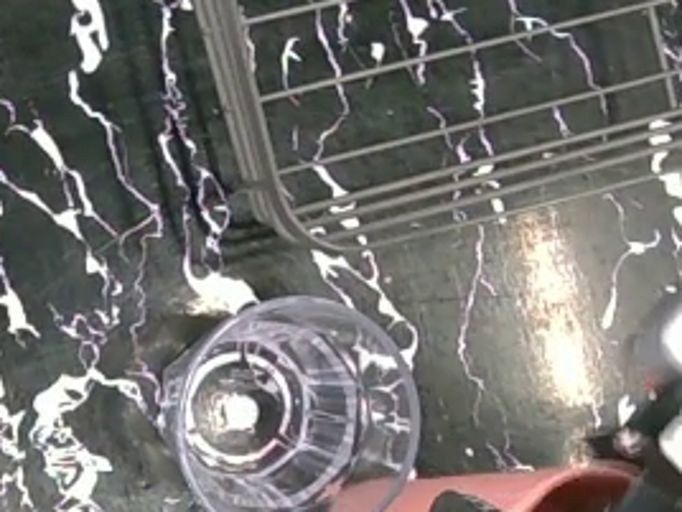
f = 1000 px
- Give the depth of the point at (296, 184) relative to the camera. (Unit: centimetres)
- Maybe 42.6 cm.
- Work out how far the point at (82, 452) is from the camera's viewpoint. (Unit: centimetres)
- Roughly 38.6 cm from the viewpoint.
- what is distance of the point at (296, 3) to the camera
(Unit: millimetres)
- Roughly 433 mm.
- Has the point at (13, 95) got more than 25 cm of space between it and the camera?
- Yes
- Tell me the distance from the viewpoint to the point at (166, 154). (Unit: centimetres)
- Roughly 40.8 cm.
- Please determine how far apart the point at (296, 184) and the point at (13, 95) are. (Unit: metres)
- Roughly 0.121 m in a straight line.
